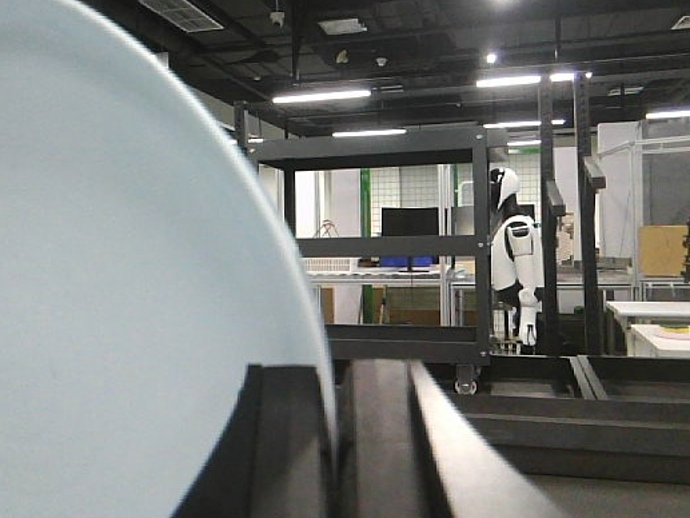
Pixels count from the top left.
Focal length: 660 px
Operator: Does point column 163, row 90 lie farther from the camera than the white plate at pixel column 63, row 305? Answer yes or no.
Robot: no
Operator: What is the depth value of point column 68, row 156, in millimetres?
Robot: Maybe 147 mm.
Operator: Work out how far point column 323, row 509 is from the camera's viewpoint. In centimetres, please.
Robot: Looks like 7.8 cm.
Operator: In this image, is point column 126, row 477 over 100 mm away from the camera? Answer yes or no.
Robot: yes
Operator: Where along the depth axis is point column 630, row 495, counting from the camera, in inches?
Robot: Maybe 37.1 in.
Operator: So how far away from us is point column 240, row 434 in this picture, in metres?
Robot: Close to 0.091 m.
